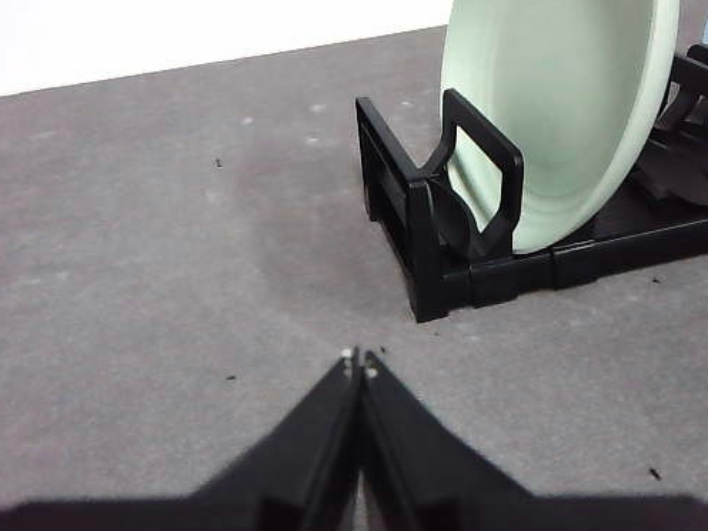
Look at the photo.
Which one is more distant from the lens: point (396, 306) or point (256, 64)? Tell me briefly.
Of point (396, 306) and point (256, 64), the one sitting further away is point (256, 64).
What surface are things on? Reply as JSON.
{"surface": "flat, mottled grey surface"}
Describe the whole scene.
A pale green plate stands upright in a black rack at the upper right of a mottled grey surface. The rest of the surface is mostly bare, with a few small dark specks. The dark, blurry fingers of a gripper reach in from the bottom, and the area behind the surface is bright white.
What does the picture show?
A robot gripper's view of a pale green plate standing in a black rack on a grey surface.
